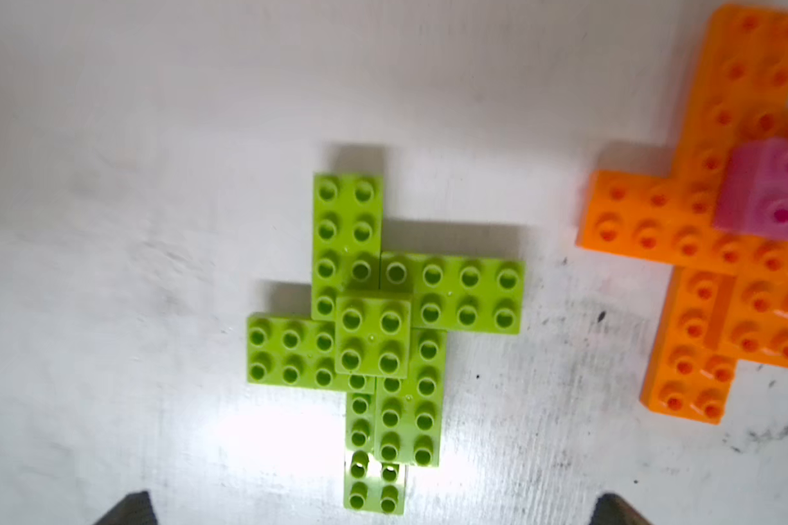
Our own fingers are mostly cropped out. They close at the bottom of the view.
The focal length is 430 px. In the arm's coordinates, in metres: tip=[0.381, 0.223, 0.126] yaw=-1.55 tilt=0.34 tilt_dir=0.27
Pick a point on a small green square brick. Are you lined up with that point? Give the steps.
Small green square brick: pixel (373, 333)
Where the gripper would land: (392, 378)
Error right in the image ≈ -0.008 m
Error up in the image ≈ 0.017 m
Image right, in the arm's axes = (cos(yaw), sin(yaw)) = (cos(-1.55), sin(-1.55)) = (0.021, -1.000)
Image up, in the arm's axes = (-sin(yaw), cos(yaw)) = (1.000, 0.021)
Move = error right × image right + error up × image up = -0.008 × (0.021, -1.000) + 0.017 × (1.000, 0.021) = (0.017, 0.008) m
New position = tip + move = (0.381, 0.223) + (0.017, 0.008) = (0.398, 0.231) m
Distance to move = √(0.017² + 0.008²) = 0.019 m
Lined up (within 0.02 m)? 0.019 < 0.02, so yes
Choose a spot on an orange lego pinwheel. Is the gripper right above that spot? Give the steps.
Orange lego pinwheel: pixel (734, 221)
Where the gripper would land: (392, 378)
Error right in the image ≈ 0.125 m
Error up in the image ≈ 0.061 m
Image right, in the arm's axes = (cos(yaw), sin(yaw)) = (cos(-1.55), sin(-1.55)) = (0.021, -1.000)
Image up, in the arm's axes = (-sin(yaw), cos(yaw)) = (1.000, 0.021)
Move = error right × image right + error up × image up = 0.125 × (0.021, -1.000) + 0.061 × (1.000, 0.021) = (0.064, -0.124) m
New position = tip + move = (0.381, 0.223) + (0.064, -0.124) = (0.445, 0.099) m
Distance to move = √(0.064² + (-0.124)²) = 0.140 m
Lined up (within 0.02 m)? 0.140 ≥ 0.02, so no
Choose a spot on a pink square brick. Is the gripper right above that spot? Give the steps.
Pink square brick: pixel (787, 191)
Where the gripper would land: (392, 378)
Error right in the image ≈ 0.139 m
Error up in the image ≈ 0.071 m
Image right, in the arm's axes = (cos(yaw), sin(yaw)) = (cos(-1.55), sin(-1.55)) = (0.021, -1.000)
Image up, in the arm's axes = (-sin(yaw), cos(yaw)) = (1.000, 0.021)
Move = error right × image right + error up × image up = 0.139 × (0.021, -1.000) + 0.071 × (1.000, 0.021) = (0.074, -0.138) m
New position = tip + move = (0.381, 0.223) + (0.074, -0.138) = (0.455, 0.085) m
Distance to move = √(0.074² + (-0.138)²) = 0.157 m
Lined up (within 0.02 m)? 0.157 ≥ 0.02, so no
